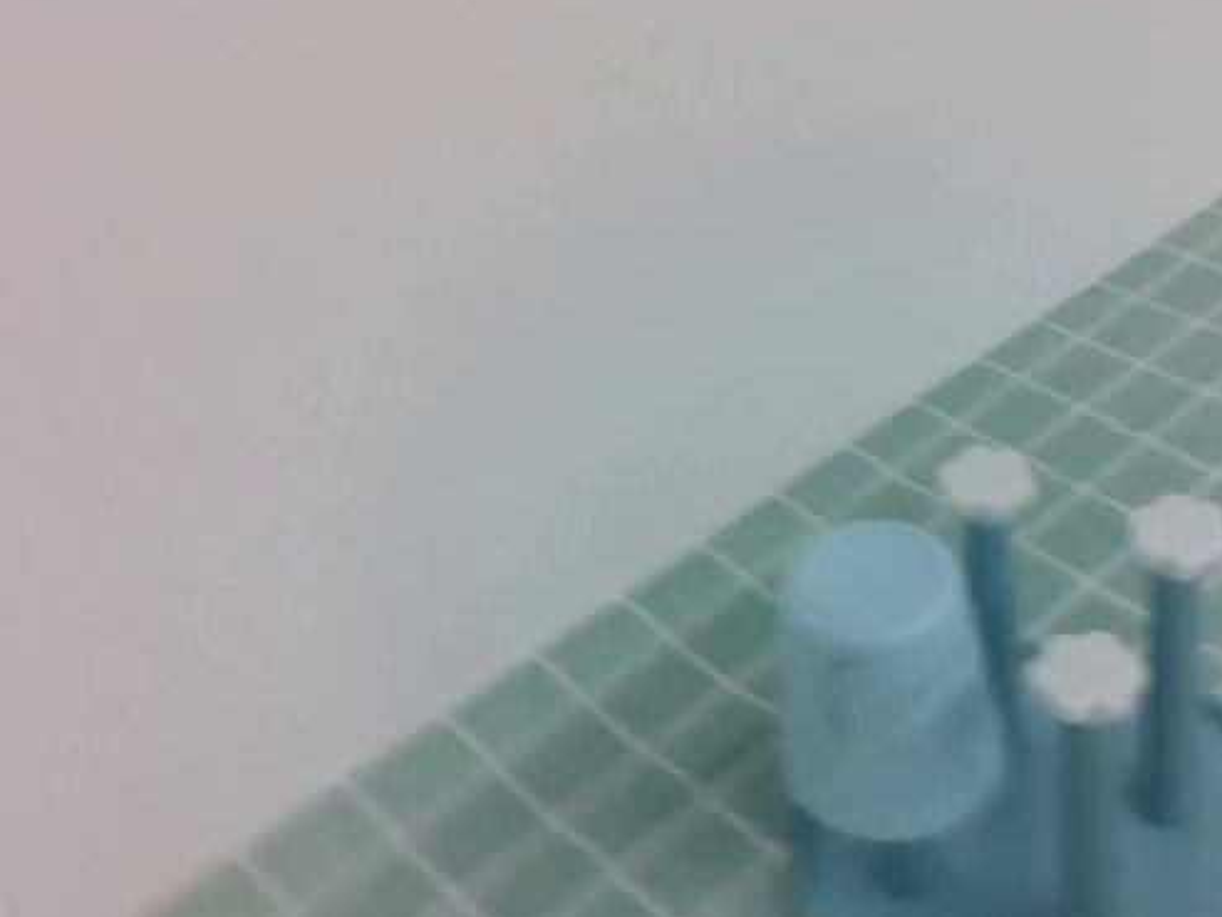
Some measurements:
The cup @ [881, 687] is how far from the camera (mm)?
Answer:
457mm.
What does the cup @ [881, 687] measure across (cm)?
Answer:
6.4cm.
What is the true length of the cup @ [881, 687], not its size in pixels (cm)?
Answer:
10.1cm.
